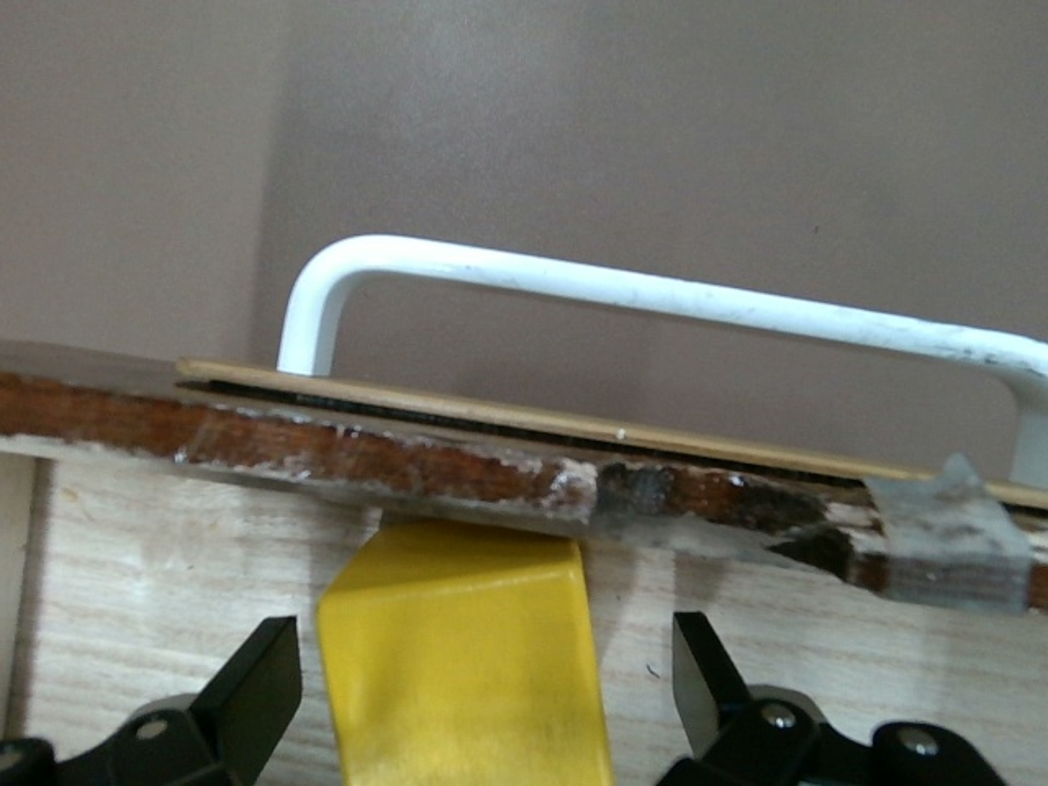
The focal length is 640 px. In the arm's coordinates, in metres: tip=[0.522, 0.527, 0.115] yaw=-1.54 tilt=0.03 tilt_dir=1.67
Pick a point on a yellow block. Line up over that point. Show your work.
Yellow block: pixel (464, 655)
Spot straight below the gripper: (486, 626)
Offset right in the image ≈ 0.002 m
Offset up in the image ≈ 0.021 m, ignoring height (the point only appears below the landing spot because of the viewpoint)
Image right, in the arm's axes = (cos(yaw), sin(yaw)) = (cos(-1.54), sin(-1.54)) = (0.031, -1.000)
Image up, in the arm's axes = (-sin(yaw), cos(yaw)) = (1.000, 0.031)
Move = offset right × image right + offset up × image up = 0.002 × (0.031, -1.000) + 0.021 × (1.000, 0.031) = (0.021, -0.001) m
Target = tip + move = (0.522, 0.527) + (0.021, -0.001) = (0.543, 0.526) m
Length of the move = √(0.021² + (-0.001)²) = 0.021 m
Lined up before moving (within 0.02 m)? 0.021 ≥ 0.02, so no
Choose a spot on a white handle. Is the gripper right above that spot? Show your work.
White handle: pixel (655, 295)
Spot straight below the gripper: (486, 626)
Offset right in the image ≈ 0.038 m
Offset up in the image ≈ 0.083 m
Image right, in the arm's axes = (cos(yaw), sin(yaw)) = (cos(-1.54), sin(-1.54)) = (0.031, -1.000)
Image up, in the arm's axes = (-sin(yaw), cos(yaw)) = (1.000, 0.031)
Move = offset right × image right + offset up × image up = 0.038 × (0.031, -1.000) + 0.083 × (1.000, 0.031) = (0.084, -0.035) m
Target = tip + move = (0.522, 0.527) + (0.084, -0.035) = (0.606, 0.492) m
Length of the move = √(0.084² + (-0.035)²) = 0.091 m
Lined up (within 0.02 m)? 0.091 ≥ 0.02, so no
